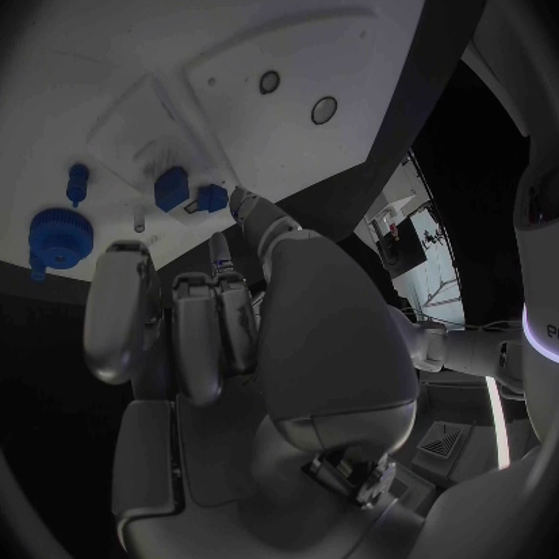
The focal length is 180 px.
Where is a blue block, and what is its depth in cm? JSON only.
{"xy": [171, 190], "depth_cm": 10.7}
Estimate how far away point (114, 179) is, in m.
0.094
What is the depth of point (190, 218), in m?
0.169
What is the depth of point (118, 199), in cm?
11.0
